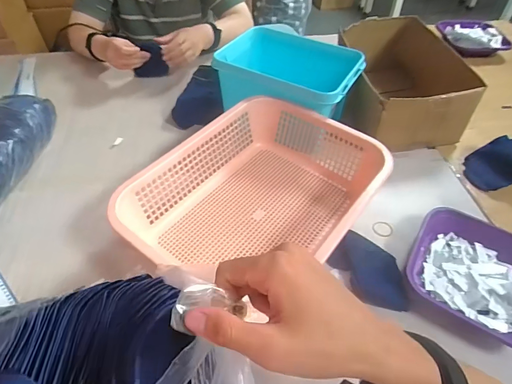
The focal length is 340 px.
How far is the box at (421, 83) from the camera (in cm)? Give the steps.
Endpoints: (351, 88), (486, 87)
Actual size ≈ 31.7 cm
Apparent size = √((486 − 351)² + (88 − 87)²) = 135 px
Distance from the camera = focal length × actual size / apparent size = 340 × 31.7 / 135 = 79.8 cm
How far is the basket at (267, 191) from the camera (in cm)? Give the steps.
Endpoints: (122, 184), (385, 180)
Actual size ≈ 42.9 cm
Apparent size = √((385 − 122)² + (184 − 180)²) = 263 px
Distance from the camera = focal length × actual size / apparent size = 340 × 42.9 / 263 = 55.5 cm
